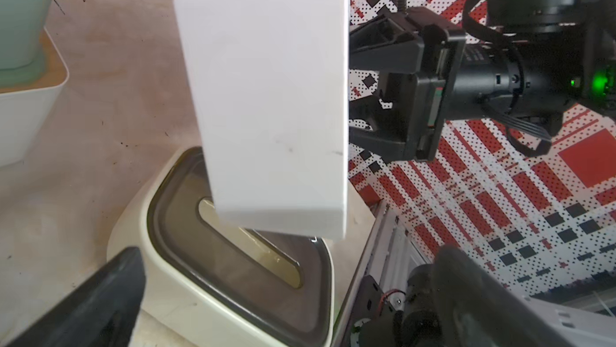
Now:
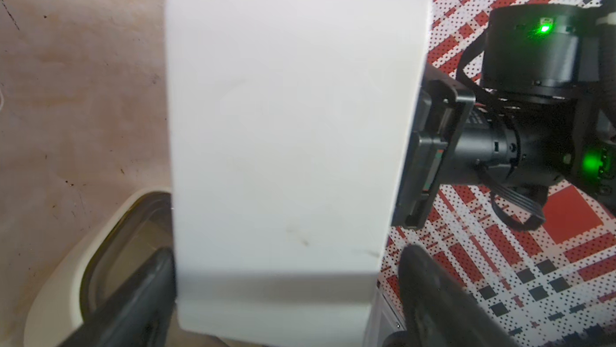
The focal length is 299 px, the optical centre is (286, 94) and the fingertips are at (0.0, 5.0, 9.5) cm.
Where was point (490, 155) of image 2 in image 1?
[492, 88]
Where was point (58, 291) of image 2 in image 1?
[128, 227]
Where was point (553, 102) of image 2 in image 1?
[559, 29]
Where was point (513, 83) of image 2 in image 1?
[515, 17]
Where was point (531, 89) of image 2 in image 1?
[533, 19]
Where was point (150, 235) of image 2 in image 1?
[194, 185]
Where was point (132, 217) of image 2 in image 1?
[179, 170]
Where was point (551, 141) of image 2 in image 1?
[560, 68]
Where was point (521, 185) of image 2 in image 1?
[533, 114]
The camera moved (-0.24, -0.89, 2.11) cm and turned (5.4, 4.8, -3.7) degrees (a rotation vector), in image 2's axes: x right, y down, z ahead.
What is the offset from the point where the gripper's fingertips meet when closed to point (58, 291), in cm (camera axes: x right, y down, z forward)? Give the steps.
Match in image 1: (128, 227)
Lens distortion: small
With the camera's turn undone = (128, 227) rotated by (-5.4, -4.8, 3.7) degrees = (75, 258)
Parallax in y = 258 - 291 = -33 px
Pixels from centre = 258 - 94 = 164 px
Depth = (focal length · move down - pixels from centre · move ahead) / parallax = (299 · (-0.89) - 164 · 2.11) / (-33) = (-266.11 - 346.04) / (-33) = -612.15 / (-33) = 18.6 cm
Right of the camera ≈ -14.4 cm
Down from the camera ≈ 11.6 cm
Offset = (right, down, depth) - fingertips = (-14.4, 11.6, 18.6) - (0.0, 5.0, 9.5) = (-14.4, 6.6, 9.1) cm
Between the fingers? no
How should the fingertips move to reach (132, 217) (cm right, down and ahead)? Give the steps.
Match in image 1: (179, 170)
Lens distortion: small, but non-square pixels can throw off triangulation
Depth by eye ≈ 21.7 cm
Right of the camera ≈ -11.2 cm
Down from the camera ≈ 8.4 cm
Offset = (right, down, depth) - fingertips = (-11.2, 8.4, 21.7) - (0.0, 5.0, 9.5) = (-11.2, 3.4, 12.2) cm
Between the fingers? no
